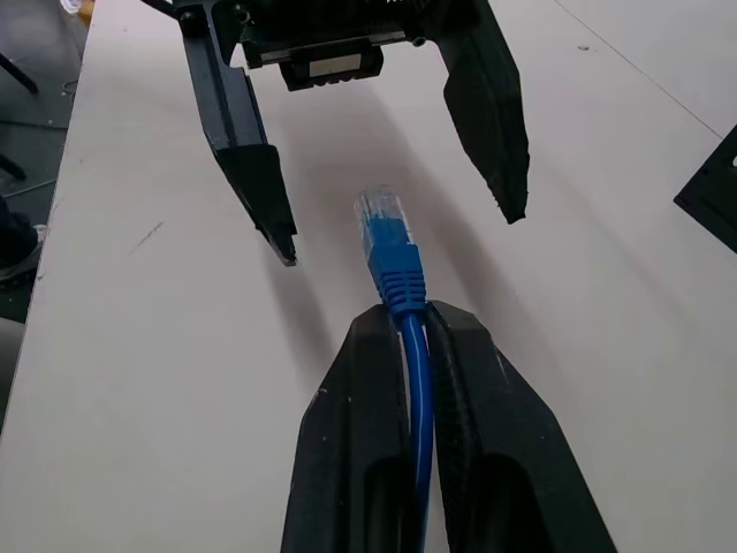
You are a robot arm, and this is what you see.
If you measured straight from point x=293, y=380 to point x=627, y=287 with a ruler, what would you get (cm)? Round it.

Somewhere around 15 centimeters.

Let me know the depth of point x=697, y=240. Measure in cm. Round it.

It's 23 centimeters away.

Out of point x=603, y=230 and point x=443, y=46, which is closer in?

Looks like point x=443, y=46.

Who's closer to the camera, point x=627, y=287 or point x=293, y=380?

It's point x=293, y=380.

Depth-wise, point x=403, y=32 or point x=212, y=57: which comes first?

Point x=212, y=57 is closest.

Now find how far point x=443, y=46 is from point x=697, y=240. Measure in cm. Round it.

My estimate is 18 centimeters.

